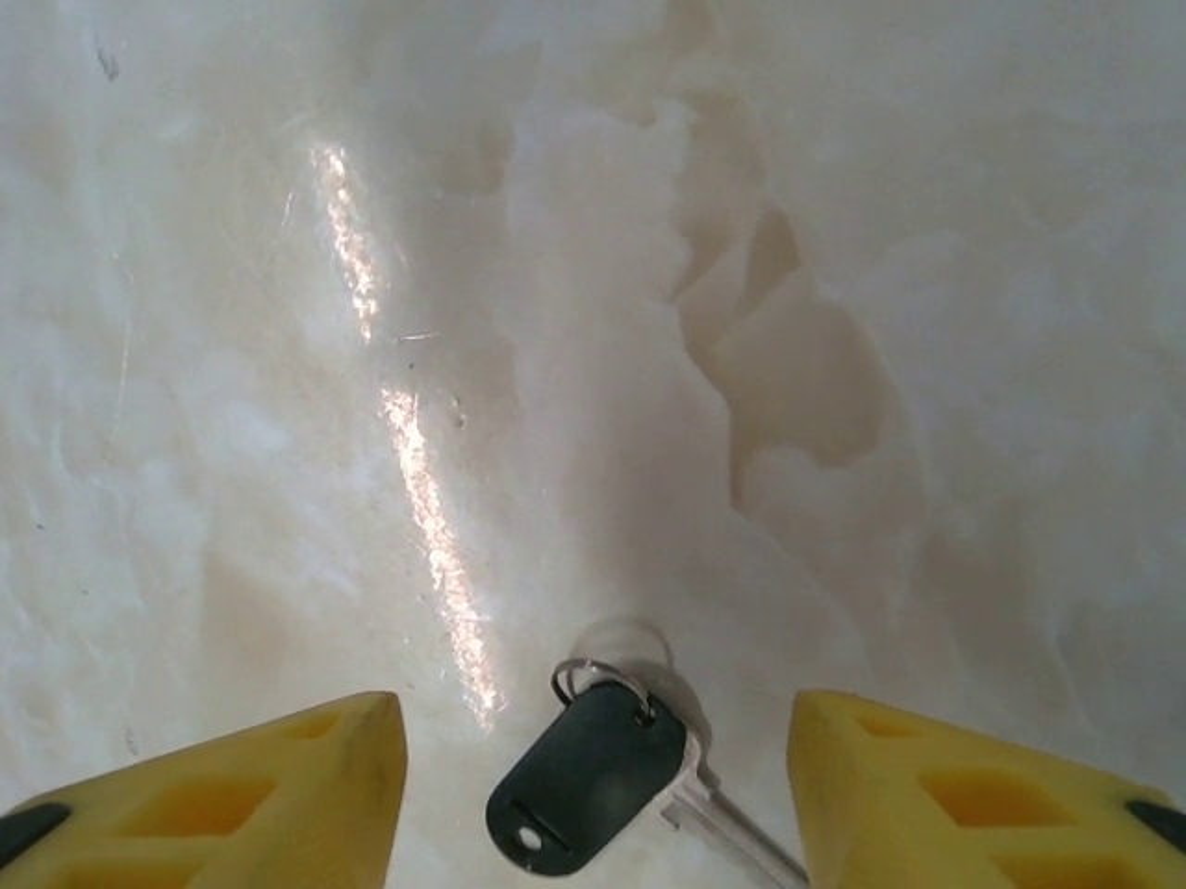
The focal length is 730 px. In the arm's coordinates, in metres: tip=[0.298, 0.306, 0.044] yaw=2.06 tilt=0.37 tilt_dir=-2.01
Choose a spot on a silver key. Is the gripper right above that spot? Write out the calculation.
Silver key: pixel (690, 804)
Going straight down, the gripper lands at: (641, 624)
Error right in the picture ≈ 0.009 m
Error up in the picture ≈ -0.034 m
Picture right, in the arm's axes = (cos(yaw), sin(yaw)) = (cos(2.06), sin(2.06)) = (-0.470, 0.883)
Picture up, in the arm's axes = (-sin(yaw), cos(yaw)) = (-0.883, -0.470)
Move = error right × picture right + error up × picture up = 0.009 × (-0.470, 0.883) + (-0.034) × (-0.883, -0.470) = (0.026, 0.024) m
Goal = tip + move = (0.298, 0.306) + (0.026, 0.024) = (0.324, 0.330) m
Distance to move = √(0.026² + 0.024²) = 0.035 m
Lined up (within 0.02 m)? 0.035 ≥ 0.02, so no
